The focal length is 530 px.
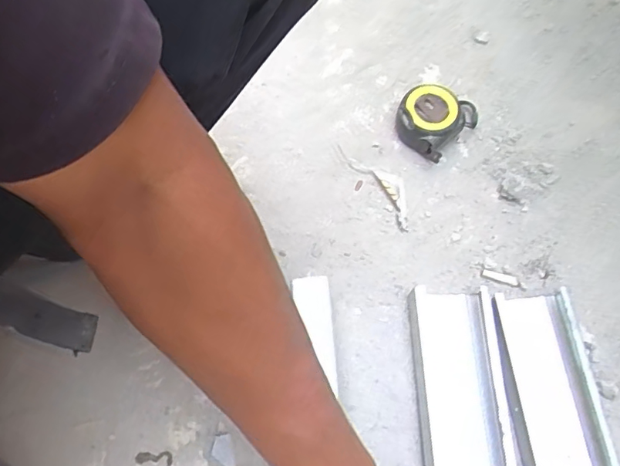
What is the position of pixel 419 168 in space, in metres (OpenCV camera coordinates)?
(0.127, -0.075, 0.613)

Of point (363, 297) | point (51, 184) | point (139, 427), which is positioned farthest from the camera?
point (363, 297)

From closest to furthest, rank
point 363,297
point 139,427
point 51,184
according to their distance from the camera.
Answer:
1. point 51,184
2. point 139,427
3. point 363,297

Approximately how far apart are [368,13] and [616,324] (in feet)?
1.56

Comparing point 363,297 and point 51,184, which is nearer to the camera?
point 51,184

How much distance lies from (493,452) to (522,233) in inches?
9.22

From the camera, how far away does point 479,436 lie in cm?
49.0

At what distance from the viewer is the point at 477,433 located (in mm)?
490

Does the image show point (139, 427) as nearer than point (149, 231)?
No

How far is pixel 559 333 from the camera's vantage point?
54.7 centimetres

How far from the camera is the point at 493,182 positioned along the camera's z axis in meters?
0.61

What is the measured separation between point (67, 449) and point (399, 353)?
322 millimetres

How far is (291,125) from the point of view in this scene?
627 millimetres

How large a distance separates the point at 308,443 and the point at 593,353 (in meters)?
0.38

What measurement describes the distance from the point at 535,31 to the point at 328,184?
0.36 metres

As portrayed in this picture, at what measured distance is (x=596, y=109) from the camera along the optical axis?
0.65 m

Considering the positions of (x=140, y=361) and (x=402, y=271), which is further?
(x=402, y=271)

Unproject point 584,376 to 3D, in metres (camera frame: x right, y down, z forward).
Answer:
(0.268, 0.140, 0.515)

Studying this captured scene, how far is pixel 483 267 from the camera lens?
1.865 ft

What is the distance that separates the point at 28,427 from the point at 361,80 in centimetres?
51.7

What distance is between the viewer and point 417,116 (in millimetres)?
588

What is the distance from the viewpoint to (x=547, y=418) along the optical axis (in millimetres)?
511

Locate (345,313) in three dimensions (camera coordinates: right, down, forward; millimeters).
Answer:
(37, 84, 551)
